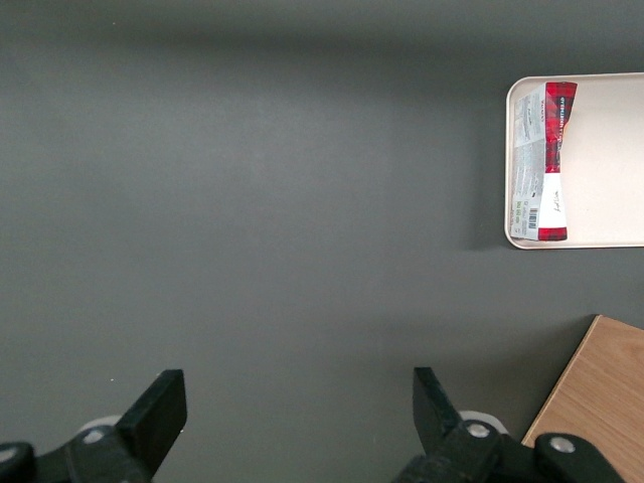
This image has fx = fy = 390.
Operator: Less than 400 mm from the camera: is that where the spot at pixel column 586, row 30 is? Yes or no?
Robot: no
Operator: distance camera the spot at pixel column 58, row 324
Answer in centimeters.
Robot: 67.2
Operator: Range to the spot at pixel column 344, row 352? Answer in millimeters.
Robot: 656
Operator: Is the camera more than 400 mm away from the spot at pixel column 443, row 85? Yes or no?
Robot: yes
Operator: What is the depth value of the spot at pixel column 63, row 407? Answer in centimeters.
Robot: 68.8
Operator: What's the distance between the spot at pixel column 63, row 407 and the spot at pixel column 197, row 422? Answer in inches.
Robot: 9.5
